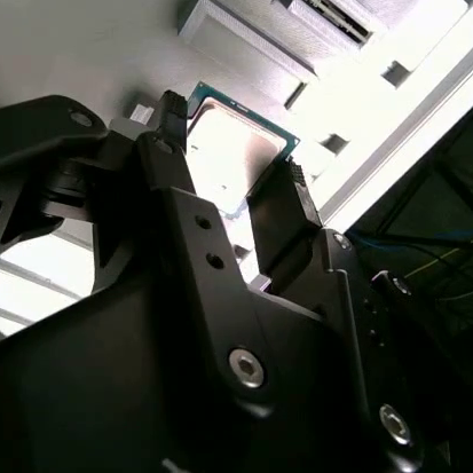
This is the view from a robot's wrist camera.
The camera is 19.2 centimetres above the table.
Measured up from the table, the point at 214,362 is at 15.5 centimetres.
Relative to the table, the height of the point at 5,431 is 16.6 centimetres.
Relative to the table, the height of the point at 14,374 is 15.8 centimetres.
